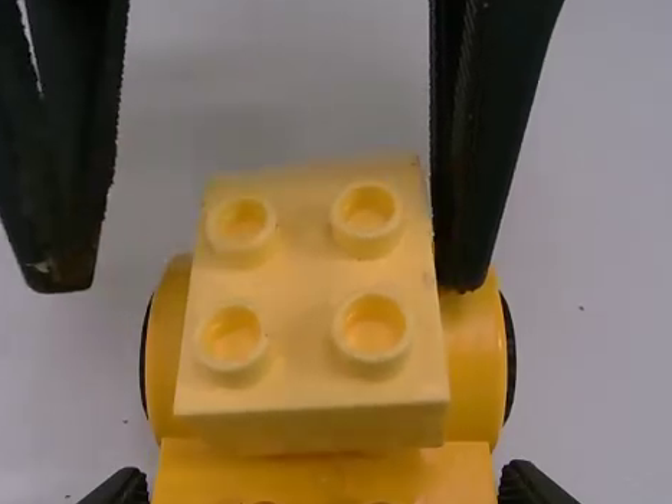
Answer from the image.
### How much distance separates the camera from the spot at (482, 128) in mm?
71 millimeters

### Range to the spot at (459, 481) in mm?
78 millimeters

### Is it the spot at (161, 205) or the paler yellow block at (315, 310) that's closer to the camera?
The paler yellow block at (315, 310)

